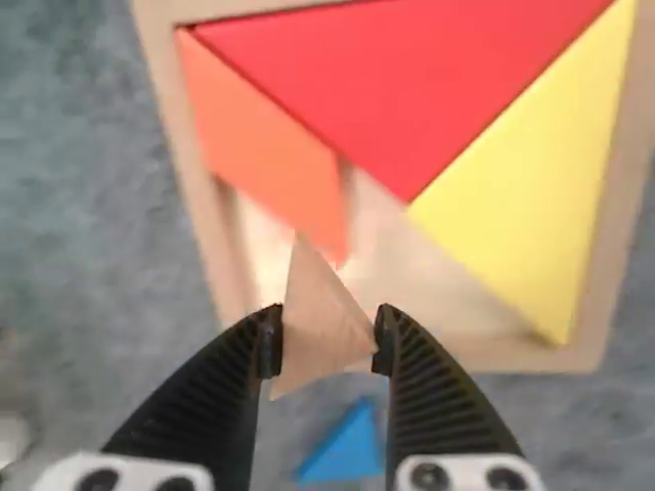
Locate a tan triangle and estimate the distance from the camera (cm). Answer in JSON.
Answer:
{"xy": [316, 332], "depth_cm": 11.4}

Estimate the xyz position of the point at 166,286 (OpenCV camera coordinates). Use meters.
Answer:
(-0.060, 0.014, 0.161)

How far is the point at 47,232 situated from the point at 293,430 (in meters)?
0.117

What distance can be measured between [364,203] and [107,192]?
8.1cm

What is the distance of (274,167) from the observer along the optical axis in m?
0.126

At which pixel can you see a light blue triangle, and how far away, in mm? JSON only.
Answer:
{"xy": [348, 450], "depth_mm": 178}

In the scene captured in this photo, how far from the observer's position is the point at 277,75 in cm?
11.4

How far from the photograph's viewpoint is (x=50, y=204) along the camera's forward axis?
0.150 metres

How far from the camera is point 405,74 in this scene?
0.362 feet

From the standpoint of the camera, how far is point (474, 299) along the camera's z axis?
145 millimetres

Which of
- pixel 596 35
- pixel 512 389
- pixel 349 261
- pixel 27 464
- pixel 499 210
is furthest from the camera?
pixel 27 464

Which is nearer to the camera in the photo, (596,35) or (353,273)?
(596,35)

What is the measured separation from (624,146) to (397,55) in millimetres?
60

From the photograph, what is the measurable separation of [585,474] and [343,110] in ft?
0.558

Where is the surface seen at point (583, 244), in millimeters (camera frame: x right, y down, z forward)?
(67, 0, 126)

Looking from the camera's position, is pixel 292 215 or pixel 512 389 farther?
pixel 512 389

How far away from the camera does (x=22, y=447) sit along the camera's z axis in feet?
0.658

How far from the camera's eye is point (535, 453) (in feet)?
0.592

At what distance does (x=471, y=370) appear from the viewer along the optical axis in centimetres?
15.5
